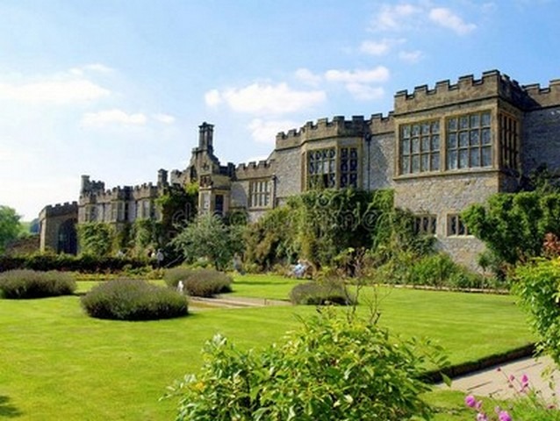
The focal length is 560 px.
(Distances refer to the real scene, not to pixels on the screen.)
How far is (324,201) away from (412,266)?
684 centimetres

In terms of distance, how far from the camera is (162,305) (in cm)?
1245

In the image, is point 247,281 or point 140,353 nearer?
point 140,353

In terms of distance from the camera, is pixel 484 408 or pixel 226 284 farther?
pixel 226 284

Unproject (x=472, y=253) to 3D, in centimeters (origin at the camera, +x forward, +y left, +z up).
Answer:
(2355, -812, -183)

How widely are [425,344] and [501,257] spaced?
66.6 ft

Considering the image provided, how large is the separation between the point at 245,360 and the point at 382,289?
20.0 metres

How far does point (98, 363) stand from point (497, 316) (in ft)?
30.4

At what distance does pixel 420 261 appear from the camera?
2469 cm

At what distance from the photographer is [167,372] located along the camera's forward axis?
691cm

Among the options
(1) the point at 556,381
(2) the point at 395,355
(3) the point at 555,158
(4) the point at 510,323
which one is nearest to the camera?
(2) the point at 395,355

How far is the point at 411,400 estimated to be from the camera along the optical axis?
2.88 metres

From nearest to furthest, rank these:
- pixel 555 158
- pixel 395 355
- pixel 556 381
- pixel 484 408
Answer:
pixel 395 355 < pixel 484 408 < pixel 556 381 < pixel 555 158

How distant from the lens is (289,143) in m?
34.4

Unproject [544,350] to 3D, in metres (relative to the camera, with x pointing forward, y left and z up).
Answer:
(6.29, -2.98, -1.58)

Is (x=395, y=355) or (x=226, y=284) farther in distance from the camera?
(x=226, y=284)

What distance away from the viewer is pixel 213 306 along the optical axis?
51.9ft

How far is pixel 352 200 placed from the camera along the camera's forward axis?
95.1 ft

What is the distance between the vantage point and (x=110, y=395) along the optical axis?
5910mm

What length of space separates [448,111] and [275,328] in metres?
17.5

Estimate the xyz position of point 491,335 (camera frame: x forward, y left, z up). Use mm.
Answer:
(9898, -3739, -2215)

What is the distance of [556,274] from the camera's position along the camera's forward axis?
5906 mm

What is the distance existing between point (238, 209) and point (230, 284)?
1938cm
